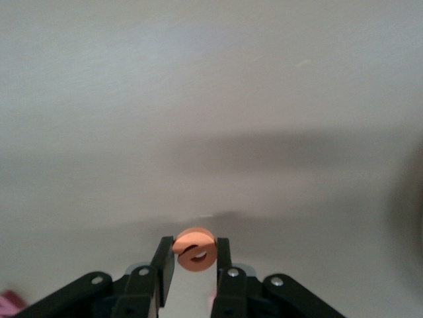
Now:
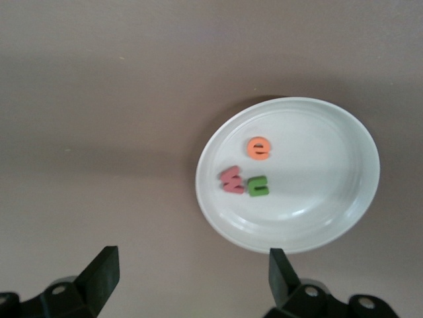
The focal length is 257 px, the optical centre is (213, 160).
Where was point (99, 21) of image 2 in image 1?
[275, 16]
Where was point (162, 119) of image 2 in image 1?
[360, 144]
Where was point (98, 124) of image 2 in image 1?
[260, 167]
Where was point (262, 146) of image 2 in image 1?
out of view
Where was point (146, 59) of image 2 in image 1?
[340, 60]
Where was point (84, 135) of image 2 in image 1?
[236, 188]
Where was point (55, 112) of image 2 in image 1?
[194, 158]
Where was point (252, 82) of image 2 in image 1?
out of view
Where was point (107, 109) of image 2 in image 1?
[276, 142]
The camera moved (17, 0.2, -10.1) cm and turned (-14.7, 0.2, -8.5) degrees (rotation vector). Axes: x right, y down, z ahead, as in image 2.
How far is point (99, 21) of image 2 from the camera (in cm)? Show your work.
Same point in image 1: (275, 16)
Lens distortion: small
Without the rotation = (275, 16) rotated by (14.7, -0.2, 8.5) degrees = (317, -73)
Disparity in x = 317 - 99 = 218 px
Pixels from centre = 317 - 213 = 104 px
Depth = (focal length · move right - pixels from centre · move ahead) / disparity = (257 · 17 - 104 · (-10.1)) / 218 = (4369 - (-1050.4)) / 218 = 5419.4 / 218 = 24.9 cm
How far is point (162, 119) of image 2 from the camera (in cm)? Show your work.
Same point in image 1: (360, 144)
Lens distortion: small
Without the rotation = (360, 144) rotated by (14.7, -0.2, 8.5) degrees = (370, 99)
Disparity in x = 370 - 162 = 208 px
Pixels from centre = 370 - 213 = 157 px
Depth = (focal length · move right - pixels from centre · move ahead) / disparity = (257 · 17 - 157 · (-10.1)) / 208 = (4369 - (-1585.7)) / 208 = 5954.7 / 208 = 28.6 cm
